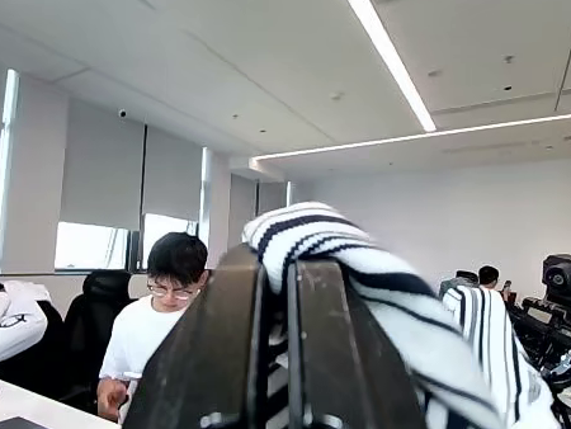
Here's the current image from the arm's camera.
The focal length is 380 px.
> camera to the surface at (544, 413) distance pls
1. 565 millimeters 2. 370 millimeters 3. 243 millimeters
3.
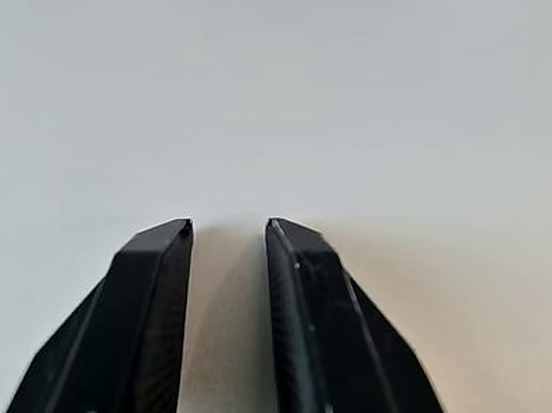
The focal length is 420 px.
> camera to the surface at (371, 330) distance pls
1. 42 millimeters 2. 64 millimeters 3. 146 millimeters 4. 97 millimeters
2.
